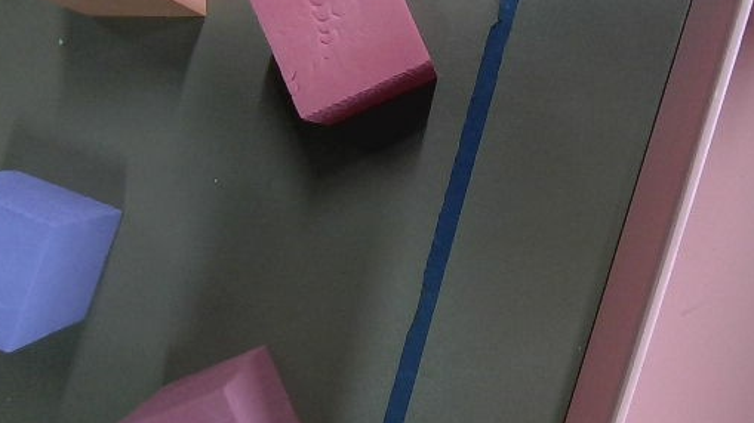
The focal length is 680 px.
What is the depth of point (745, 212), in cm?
33.7
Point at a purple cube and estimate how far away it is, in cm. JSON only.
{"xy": [45, 235], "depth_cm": 29.1}
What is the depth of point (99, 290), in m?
0.351
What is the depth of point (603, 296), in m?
0.337
